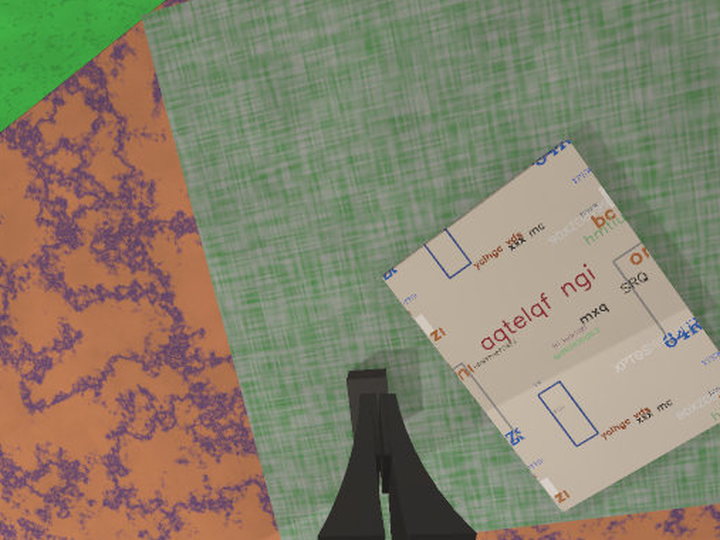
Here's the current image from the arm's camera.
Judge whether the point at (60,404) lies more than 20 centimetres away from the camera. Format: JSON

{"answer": true}

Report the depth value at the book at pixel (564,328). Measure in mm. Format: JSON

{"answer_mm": 305}

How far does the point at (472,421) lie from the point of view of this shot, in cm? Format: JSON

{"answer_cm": 33}

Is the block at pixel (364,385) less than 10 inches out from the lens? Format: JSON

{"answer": false}

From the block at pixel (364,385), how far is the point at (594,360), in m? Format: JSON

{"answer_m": 0.17}

